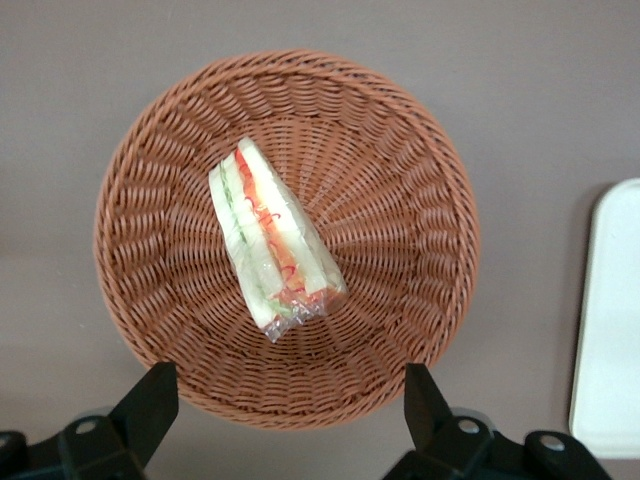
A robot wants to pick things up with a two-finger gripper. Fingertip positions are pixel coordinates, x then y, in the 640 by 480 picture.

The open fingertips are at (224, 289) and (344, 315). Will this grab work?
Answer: Yes

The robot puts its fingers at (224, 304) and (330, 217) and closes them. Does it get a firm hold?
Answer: Yes

